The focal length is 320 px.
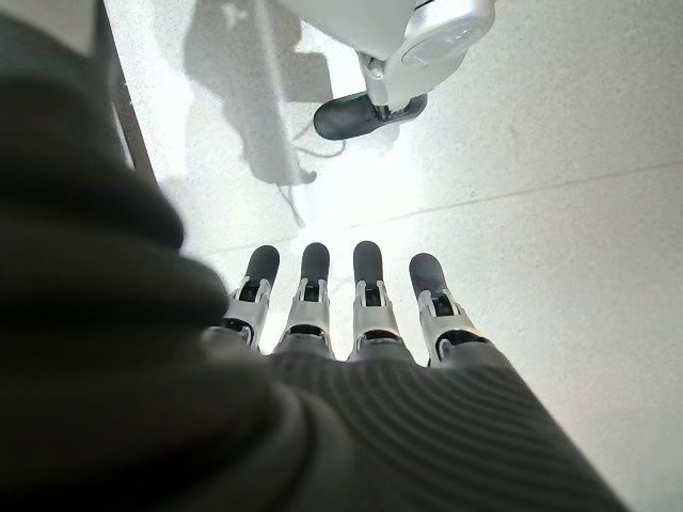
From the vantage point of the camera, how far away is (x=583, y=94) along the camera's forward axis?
0.450 meters

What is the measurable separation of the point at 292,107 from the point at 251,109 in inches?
2.49

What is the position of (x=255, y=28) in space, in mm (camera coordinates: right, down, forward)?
(-84, -332, 452)

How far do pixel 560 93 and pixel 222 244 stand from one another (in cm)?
55.7

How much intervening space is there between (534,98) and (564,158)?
10.0cm

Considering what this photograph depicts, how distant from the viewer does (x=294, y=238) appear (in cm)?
51.9

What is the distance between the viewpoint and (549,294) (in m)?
0.518

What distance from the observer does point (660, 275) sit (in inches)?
19.68

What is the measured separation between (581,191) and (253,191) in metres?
0.506

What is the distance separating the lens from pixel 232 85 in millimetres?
469

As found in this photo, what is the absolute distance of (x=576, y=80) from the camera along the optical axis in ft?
1.465

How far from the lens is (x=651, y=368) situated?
53.7 centimetres

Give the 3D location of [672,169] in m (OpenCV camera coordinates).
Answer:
(0.549, -0.138, 0.463)

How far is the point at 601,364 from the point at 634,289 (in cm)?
13.9

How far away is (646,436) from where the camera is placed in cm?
57.0

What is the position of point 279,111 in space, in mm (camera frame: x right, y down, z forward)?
(-53, -224, 478)

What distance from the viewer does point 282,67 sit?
0.465m

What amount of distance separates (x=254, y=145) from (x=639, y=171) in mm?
590
